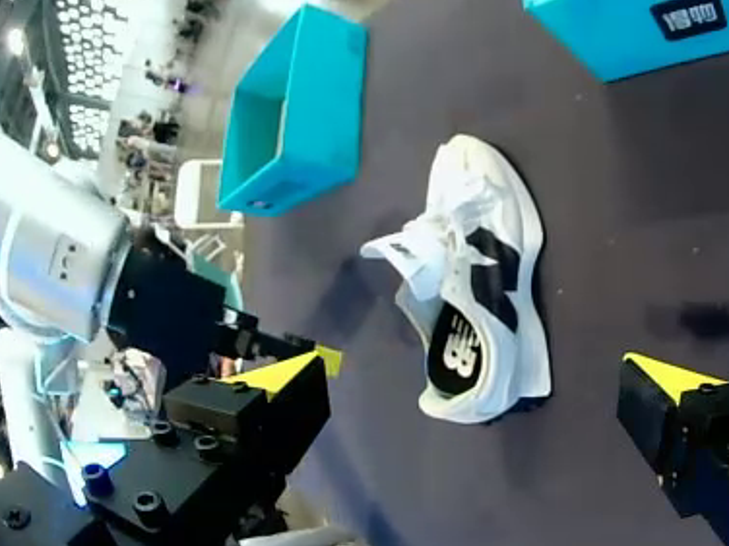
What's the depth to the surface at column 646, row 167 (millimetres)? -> 278 millimetres from the camera.
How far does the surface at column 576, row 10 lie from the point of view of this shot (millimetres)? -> The depth is 214 millimetres.
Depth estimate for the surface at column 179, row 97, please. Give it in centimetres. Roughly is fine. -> Estimated at 603 centimetres.
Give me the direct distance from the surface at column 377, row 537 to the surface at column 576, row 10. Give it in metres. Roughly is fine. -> Just about 0.77 metres.
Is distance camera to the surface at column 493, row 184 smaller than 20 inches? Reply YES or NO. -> YES
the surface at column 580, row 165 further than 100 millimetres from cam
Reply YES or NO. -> YES
